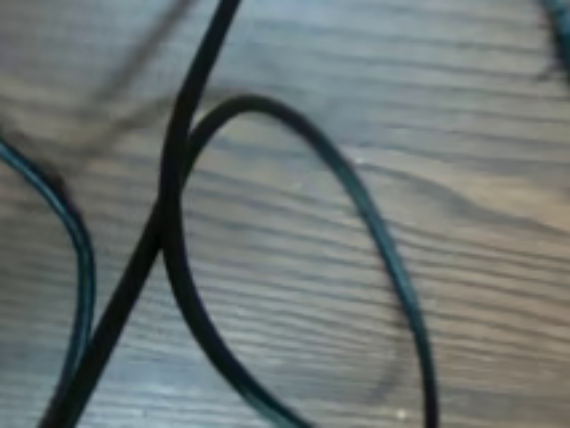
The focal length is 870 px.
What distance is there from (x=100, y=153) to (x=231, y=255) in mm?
47

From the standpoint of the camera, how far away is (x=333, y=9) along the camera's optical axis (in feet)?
0.807

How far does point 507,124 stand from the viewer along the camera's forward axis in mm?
265

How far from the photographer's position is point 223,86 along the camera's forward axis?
24.5 centimetres

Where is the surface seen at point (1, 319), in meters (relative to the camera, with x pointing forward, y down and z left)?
(0.250, 0.030, 0.078)

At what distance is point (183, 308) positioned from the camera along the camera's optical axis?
260mm

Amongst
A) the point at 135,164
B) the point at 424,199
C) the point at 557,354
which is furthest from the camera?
the point at 557,354

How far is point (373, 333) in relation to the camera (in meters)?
0.275

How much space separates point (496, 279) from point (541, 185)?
0.110 feet

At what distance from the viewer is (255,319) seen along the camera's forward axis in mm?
265

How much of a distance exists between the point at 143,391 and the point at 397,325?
81 millimetres

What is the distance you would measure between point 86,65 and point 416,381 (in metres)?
0.141

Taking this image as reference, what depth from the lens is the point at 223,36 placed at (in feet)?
0.793

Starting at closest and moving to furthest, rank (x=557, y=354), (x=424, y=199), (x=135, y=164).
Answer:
(x=135, y=164)
(x=424, y=199)
(x=557, y=354)

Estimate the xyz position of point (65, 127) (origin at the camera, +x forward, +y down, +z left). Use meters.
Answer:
(0.240, -0.023, 0.058)

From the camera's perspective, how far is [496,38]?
0.257m

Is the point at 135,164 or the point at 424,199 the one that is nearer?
the point at 135,164

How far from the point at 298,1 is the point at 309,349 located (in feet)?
0.342

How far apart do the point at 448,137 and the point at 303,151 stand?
0.045 m

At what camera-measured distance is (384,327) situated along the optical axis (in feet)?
0.902

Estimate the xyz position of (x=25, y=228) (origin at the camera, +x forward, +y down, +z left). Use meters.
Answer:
(0.245, 0.004, 0.070)

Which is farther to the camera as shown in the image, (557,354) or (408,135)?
(557,354)
